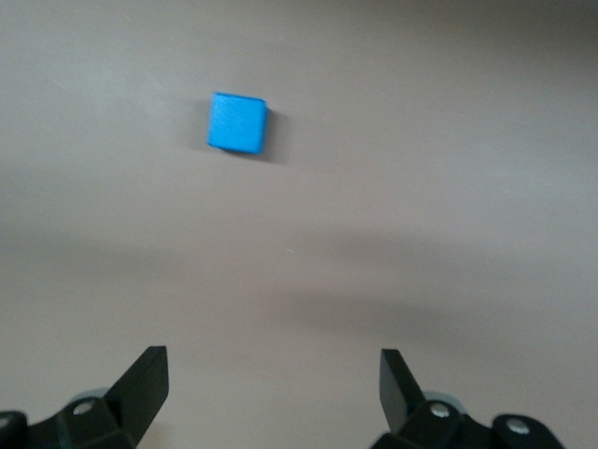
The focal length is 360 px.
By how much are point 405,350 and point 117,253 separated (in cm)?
35.2

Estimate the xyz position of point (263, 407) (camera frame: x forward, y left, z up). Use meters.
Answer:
(0.439, 0.047, -0.221)

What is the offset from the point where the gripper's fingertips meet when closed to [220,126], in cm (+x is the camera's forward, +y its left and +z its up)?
(17.5, 6.6, 15.3)

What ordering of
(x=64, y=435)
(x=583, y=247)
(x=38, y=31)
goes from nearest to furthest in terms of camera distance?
(x=64, y=435), (x=38, y=31), (x=583, y=247)

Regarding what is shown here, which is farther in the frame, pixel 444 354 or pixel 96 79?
pixel 444 354

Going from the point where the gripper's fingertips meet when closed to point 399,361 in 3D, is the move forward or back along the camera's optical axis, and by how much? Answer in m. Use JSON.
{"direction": "back", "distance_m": 0.031}

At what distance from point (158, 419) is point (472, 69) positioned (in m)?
0.540

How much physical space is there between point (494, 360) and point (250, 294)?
308 millimetres

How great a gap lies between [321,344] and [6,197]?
0.385m

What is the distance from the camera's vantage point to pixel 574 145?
39.8 centimetres

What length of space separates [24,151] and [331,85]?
331mm

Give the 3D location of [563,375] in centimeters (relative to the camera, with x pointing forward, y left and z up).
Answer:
(44.5, -32.6, -18.6)

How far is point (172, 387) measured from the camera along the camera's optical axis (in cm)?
43.1

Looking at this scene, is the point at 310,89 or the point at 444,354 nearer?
the point at 310,89

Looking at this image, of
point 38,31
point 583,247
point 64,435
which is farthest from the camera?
point 583,247

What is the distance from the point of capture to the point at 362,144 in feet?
1.280

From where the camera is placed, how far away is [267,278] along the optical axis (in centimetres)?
41.2

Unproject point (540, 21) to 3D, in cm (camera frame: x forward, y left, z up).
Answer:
(37.5, -25.0, 21.4)

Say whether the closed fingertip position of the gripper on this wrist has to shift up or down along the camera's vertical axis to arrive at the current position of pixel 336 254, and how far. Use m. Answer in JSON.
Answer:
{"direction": "up", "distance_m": 0.027}

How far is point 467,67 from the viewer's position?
0.380 meters

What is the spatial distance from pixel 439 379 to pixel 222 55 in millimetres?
447

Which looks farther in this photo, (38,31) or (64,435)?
(38,31)

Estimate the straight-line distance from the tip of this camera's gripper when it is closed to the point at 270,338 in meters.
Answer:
0.271

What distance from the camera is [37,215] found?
0.391 meters

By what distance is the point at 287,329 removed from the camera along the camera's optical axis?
42.3 centimetres

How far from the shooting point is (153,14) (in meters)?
0.361

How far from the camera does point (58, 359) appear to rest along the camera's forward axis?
1.377ft
